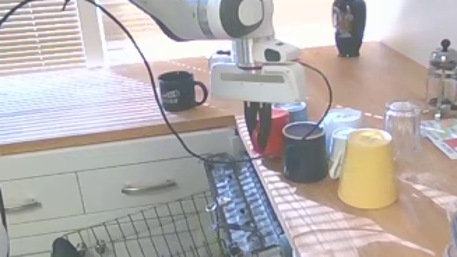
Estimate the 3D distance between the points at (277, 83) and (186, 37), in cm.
18.5
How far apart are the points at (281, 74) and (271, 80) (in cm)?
2.6
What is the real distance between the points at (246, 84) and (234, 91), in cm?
3.4
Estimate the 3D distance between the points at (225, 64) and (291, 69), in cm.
14.4
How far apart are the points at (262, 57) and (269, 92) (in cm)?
7.1
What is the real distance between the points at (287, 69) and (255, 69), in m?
0.067
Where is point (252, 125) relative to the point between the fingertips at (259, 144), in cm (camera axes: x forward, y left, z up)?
-1.8, 1.4, 3.9
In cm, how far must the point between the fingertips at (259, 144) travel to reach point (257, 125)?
4.6
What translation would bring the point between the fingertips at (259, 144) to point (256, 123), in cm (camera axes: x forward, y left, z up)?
-2.5, 0.6, 4.1
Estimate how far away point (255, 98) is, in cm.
103.9
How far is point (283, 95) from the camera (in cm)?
100.4
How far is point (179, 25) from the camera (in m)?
0.941
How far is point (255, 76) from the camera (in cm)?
102.8
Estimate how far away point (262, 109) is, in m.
1.046
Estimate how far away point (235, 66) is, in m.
1.042
